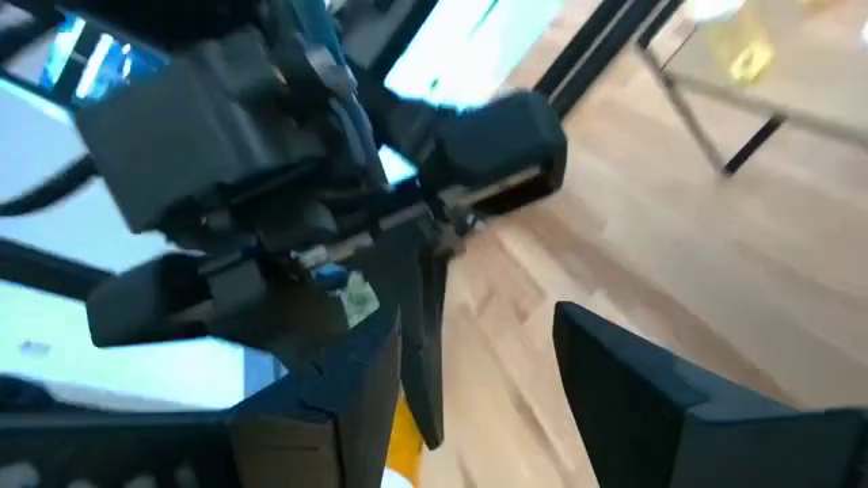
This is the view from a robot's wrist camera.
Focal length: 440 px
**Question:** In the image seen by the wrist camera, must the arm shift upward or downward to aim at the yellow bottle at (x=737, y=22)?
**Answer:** That's a move up.

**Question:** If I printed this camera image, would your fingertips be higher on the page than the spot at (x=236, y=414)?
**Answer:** Yes.

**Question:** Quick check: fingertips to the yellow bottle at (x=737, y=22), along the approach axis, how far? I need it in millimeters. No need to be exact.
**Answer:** 212 millimeters or so.

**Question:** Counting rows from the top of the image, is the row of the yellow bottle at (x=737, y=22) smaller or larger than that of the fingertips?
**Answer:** The row number is smaller for the yellow bottle at (x=737, y=22).

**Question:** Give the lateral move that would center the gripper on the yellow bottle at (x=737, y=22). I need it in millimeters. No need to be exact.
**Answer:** Looks like 175 millimeters right.

